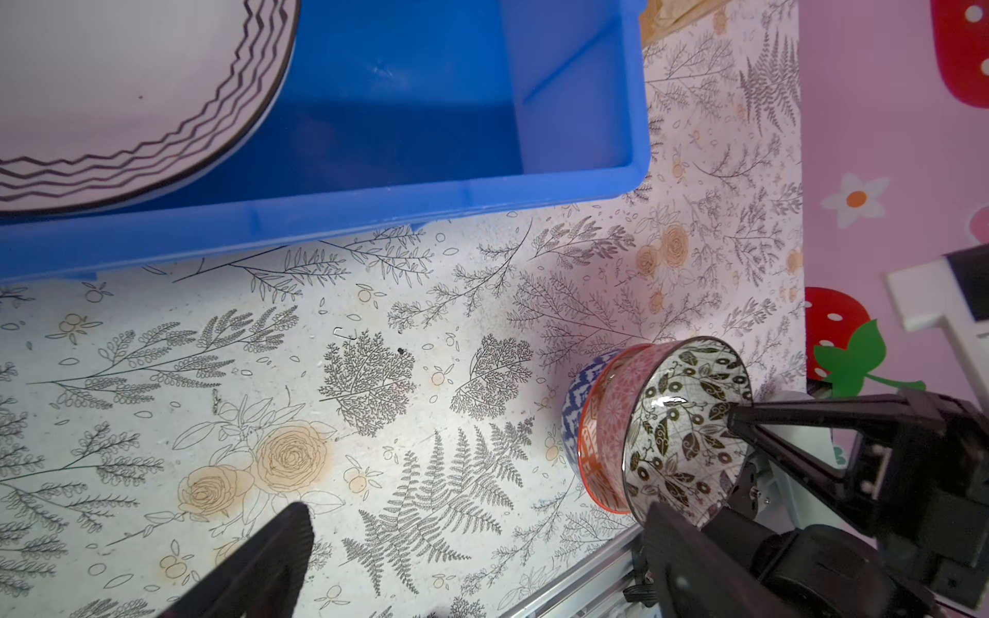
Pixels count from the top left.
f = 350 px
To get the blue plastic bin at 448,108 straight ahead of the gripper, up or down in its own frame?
up
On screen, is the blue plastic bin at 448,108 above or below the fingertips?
above
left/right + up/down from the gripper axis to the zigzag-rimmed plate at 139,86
left: 14.4 cm, up: 10.7 cm
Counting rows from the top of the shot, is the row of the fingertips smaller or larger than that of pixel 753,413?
larger
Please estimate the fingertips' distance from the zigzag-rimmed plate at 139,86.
21.4 cm
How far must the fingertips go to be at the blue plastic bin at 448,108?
22.6 cm
